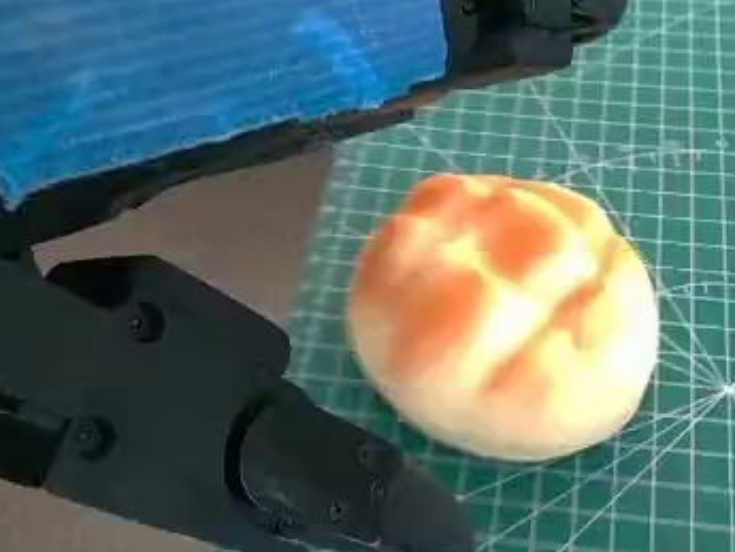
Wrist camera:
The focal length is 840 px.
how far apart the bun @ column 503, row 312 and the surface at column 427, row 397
about 0.025 meters
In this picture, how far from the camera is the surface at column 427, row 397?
about 0.181 meters
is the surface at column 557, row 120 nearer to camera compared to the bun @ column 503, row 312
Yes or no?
no
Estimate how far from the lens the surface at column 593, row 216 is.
about 0.193 meters
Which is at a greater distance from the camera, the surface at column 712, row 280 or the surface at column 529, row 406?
the surface at column 712, row 280
